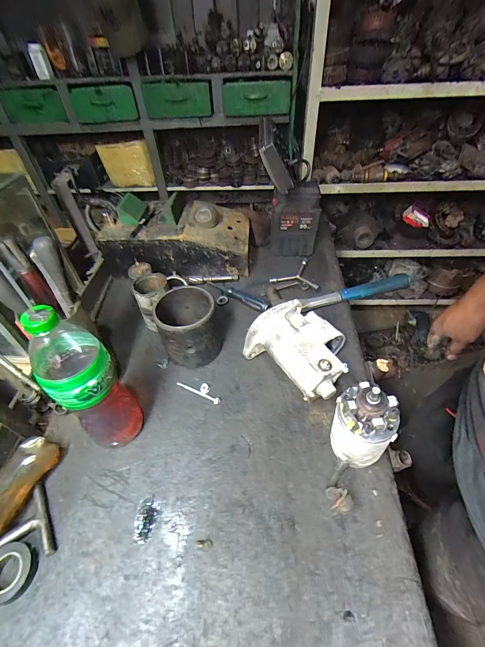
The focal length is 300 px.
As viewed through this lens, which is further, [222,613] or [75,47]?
[75,47]

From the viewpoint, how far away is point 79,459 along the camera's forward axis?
1.533 feet

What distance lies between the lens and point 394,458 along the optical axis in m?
0.467

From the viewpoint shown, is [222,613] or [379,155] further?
[379,155]

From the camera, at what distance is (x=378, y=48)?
38.65 inches

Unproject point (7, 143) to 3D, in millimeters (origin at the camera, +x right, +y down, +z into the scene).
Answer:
(-1077, -826, 1379)

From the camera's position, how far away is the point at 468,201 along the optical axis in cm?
141.5

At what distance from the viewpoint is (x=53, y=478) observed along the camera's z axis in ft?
1.466

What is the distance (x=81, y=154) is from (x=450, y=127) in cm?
176.8

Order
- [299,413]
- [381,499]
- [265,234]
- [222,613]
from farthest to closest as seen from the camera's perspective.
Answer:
[265,234]
[299,413]
[381,499]
[222,613]

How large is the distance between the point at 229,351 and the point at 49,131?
1424 mm

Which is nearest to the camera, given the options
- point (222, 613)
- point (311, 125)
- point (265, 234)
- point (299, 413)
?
point (222, 613)

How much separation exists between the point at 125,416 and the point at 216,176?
1.351 metres

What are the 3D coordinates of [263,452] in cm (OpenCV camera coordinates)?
(3.2, 20.1, 46.6)

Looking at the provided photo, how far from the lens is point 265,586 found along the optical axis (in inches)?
14.27

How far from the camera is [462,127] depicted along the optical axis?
4.084 feet

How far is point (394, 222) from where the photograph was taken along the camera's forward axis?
4.917 feet

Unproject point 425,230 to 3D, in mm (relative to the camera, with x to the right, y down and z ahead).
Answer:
(883, -448, 1445)

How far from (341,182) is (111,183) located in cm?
117.8

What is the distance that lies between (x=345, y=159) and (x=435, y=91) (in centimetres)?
34.1

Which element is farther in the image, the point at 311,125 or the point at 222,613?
the point at 311,125

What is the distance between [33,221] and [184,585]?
0.673m

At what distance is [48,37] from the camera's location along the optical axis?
3.845 feet
